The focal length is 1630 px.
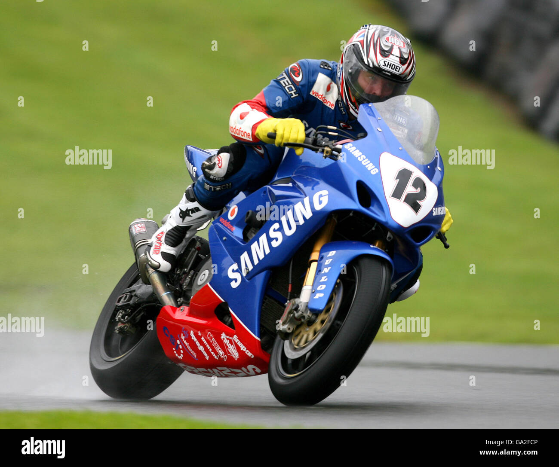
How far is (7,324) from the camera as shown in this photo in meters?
12.5

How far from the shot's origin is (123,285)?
9.52 metres

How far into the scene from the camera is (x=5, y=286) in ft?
49.8

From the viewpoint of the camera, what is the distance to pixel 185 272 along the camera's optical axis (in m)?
8.48

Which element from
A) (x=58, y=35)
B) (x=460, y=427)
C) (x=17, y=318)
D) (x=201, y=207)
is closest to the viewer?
(x=460, y=427)

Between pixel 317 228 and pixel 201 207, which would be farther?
pixel 201 207

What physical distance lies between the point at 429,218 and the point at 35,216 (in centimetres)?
1248

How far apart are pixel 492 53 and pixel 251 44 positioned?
163 inches

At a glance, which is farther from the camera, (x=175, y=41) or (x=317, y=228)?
(x=175, y=41)

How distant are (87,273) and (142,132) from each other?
7907 mm

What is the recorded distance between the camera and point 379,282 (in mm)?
6168

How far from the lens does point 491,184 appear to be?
912 inches

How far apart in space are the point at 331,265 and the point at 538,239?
14139mm

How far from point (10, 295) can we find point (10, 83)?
9.50 metres

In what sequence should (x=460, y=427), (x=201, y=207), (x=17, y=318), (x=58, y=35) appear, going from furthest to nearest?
(x=58, y=35), (x=17, y=318), (x=201, y=207), (x=460, y=427)

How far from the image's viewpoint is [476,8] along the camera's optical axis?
27.5 meters

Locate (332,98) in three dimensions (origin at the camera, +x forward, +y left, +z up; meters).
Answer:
(7.48, -0.24, 0.62)

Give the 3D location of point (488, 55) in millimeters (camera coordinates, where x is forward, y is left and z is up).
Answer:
(27609, -3526, 3014)

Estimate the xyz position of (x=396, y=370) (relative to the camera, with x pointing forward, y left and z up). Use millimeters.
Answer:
(10859, -776, -911)

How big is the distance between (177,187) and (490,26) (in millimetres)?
16559

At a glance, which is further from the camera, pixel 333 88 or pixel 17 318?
pixel 17 318

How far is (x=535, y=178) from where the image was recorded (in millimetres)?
23891
